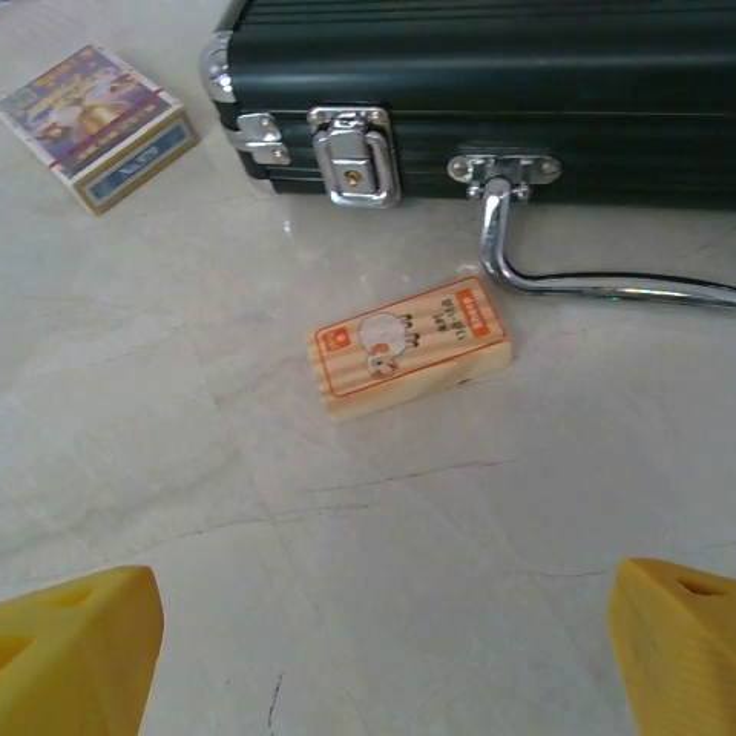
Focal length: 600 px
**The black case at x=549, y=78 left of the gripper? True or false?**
False

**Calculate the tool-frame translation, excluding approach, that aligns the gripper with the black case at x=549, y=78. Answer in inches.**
Right by 1.9 inches, then up by 2.8 inches

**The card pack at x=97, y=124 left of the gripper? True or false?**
True

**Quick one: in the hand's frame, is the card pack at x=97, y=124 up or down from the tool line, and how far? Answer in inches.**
Up by 2.1 inches

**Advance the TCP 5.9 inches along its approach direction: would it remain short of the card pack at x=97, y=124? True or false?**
True

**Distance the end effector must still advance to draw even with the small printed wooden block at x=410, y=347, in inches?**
4.0 inches

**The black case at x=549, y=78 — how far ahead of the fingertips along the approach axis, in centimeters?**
12.4 centimeters

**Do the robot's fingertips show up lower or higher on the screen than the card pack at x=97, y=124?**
Lower

